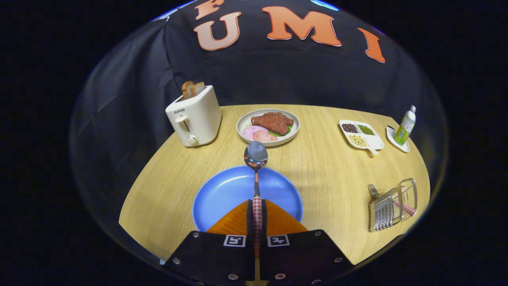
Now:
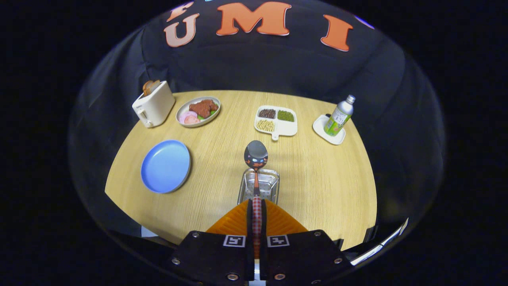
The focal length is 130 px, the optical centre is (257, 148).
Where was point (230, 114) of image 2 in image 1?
[311, 131]
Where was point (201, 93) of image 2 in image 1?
[256, 106]
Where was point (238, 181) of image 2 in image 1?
[360, 207]
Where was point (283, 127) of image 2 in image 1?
[372, 141]
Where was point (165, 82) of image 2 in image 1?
[211, 87]
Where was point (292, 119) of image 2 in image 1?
[372, 132]
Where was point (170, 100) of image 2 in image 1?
[218, 111]
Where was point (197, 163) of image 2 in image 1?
[302, 197]
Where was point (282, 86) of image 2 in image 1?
[340, 100]
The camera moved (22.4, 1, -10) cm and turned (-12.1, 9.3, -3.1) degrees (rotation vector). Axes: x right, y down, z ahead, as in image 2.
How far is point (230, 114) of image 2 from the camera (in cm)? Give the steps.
Match in image 1: (311, 131)
Lens distortion: too large to triangulate
Depth by eye ~ 49.6 cm
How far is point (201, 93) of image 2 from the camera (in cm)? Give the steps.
Match in image 1: (256, 106)
Lens distortion: too large to triangulate
Depth by eye ~ 61.9 cm
